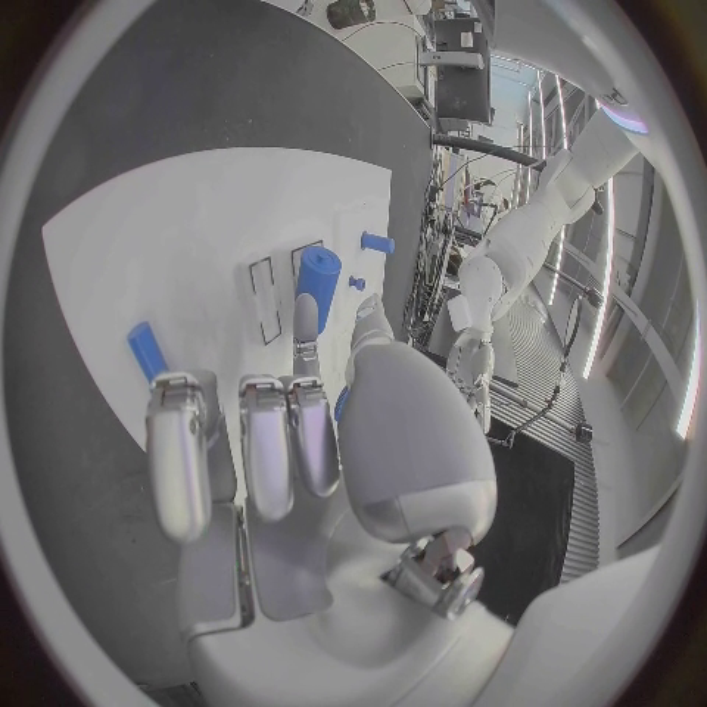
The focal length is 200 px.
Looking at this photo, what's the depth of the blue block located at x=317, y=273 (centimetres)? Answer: Roughly 15 cm
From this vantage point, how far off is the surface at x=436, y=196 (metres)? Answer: Roughly 0.53 m
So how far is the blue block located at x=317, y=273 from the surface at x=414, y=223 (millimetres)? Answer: Roughly 433 mm
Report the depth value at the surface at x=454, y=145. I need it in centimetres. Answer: Roughly 39 cm
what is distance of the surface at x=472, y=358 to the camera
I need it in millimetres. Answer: Roughly 328 mm
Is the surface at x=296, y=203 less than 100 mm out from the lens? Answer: No
